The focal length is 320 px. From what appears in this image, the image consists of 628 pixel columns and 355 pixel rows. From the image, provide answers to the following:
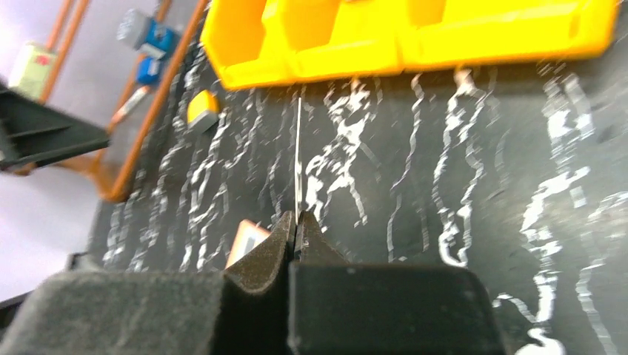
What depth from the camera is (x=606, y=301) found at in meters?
0.17

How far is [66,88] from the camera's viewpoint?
62.2 cm

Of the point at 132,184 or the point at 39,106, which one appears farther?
the point at 132,184

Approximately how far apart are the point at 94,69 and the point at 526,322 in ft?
2.63

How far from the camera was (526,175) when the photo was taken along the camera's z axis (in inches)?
8.14

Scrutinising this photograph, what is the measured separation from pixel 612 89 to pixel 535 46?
5.2 cm

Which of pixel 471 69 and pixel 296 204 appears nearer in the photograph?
pixel 471 69

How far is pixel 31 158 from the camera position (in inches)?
11.42

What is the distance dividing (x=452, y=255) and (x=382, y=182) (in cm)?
8.0

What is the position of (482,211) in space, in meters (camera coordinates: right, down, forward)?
(0.115, 0.021, 0.218)

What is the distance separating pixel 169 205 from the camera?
1.586 ft

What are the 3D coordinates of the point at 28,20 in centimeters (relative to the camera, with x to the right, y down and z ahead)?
(-50.9, -28.6, 56.7)

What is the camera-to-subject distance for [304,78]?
315 mm

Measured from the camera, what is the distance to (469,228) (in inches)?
8.69

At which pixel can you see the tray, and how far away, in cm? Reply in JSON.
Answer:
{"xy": [415, 44], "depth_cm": 23.0}

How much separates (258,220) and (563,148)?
275mm

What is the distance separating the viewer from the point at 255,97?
1.340ft

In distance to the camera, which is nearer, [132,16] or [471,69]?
[471,69]

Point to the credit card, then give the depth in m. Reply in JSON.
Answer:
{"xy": [298, 148], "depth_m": 0.341}
